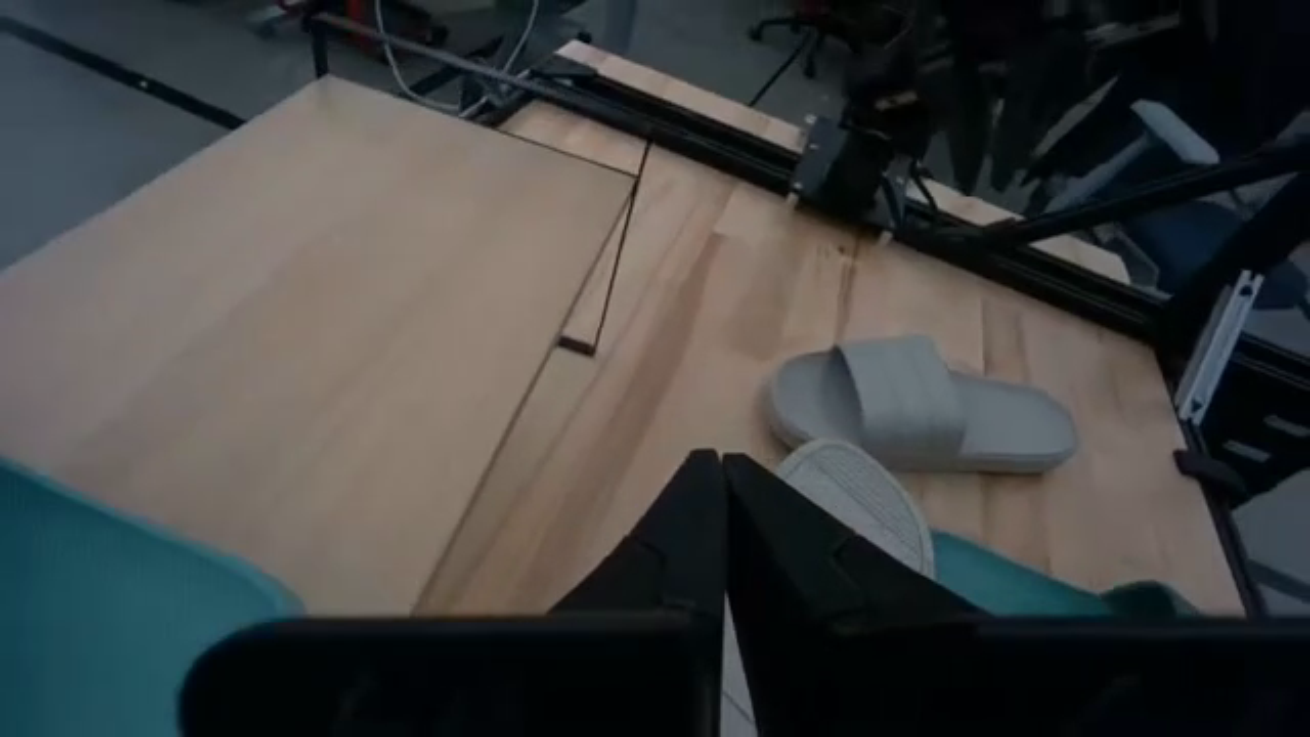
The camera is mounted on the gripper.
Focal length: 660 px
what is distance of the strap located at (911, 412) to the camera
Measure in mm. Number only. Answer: 457
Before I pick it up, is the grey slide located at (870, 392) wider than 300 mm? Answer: no
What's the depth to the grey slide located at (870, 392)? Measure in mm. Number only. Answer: 464
